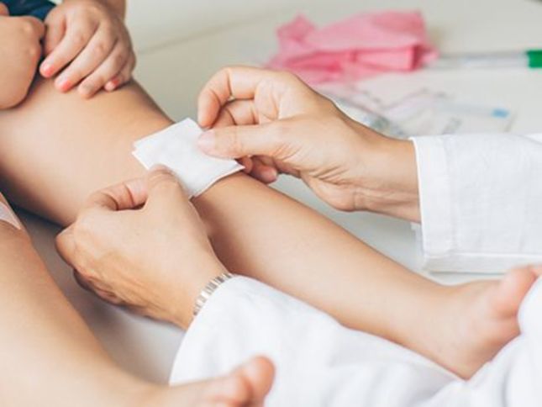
Input: Estimate how far from the lens the silver bracelet at 210,291 is. Reply in plain English.
Output: 42.0 inches from the camera.
